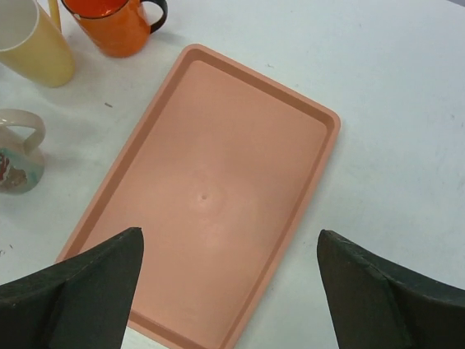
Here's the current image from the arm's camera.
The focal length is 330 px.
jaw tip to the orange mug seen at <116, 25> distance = 36.0 centimetres
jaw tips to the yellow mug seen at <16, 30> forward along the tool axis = 33.2 centimetres
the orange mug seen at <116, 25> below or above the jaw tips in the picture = above
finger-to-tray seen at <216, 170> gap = 26.8 centimetres
